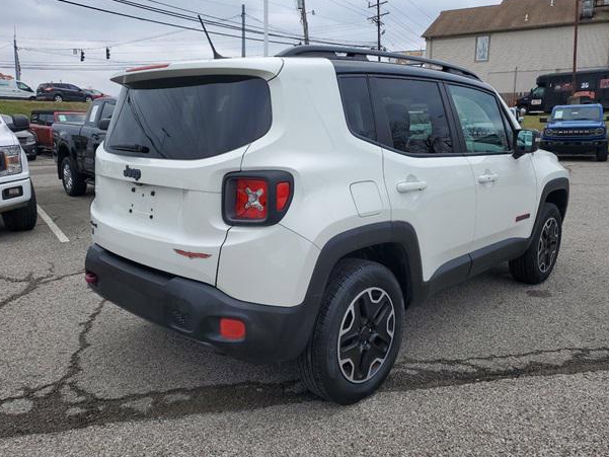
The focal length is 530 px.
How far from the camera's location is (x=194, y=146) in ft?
8.53

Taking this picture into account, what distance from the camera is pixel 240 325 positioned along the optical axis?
2.43 m

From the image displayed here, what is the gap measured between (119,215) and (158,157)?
0.52 m

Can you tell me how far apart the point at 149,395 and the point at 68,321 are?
1421mm

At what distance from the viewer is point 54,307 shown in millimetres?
4319

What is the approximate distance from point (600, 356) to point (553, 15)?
49.0 metres

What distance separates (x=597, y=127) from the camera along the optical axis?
1719cm

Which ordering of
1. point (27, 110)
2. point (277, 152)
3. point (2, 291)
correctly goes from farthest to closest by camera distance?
1. point (27, 110)
2. point (2, 291)
3. point (277, 152)

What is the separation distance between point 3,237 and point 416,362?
18.8ft

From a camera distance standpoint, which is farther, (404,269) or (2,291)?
(2,291)

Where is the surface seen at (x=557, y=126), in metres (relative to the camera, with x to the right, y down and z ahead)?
(8.57, -3.46, 17.99)

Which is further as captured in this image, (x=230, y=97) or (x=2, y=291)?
(x=2, y=291)

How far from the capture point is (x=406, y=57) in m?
3.50

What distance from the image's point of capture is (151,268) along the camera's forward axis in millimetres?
2797

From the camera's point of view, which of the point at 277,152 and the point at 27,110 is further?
the point at 27,110

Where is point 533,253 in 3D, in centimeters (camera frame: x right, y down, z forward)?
(206, 23, 478)

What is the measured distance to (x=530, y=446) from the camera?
2.55m

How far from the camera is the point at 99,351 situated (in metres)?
3.54

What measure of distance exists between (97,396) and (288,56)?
218cm

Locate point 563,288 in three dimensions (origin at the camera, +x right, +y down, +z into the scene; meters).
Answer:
(2.40, 0.55, 4.91)

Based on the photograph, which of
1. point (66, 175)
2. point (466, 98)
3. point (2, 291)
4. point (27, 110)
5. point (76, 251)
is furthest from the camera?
point (27, 110)

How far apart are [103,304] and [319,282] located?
2.56 m

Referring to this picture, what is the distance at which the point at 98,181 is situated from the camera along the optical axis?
3.27 metres
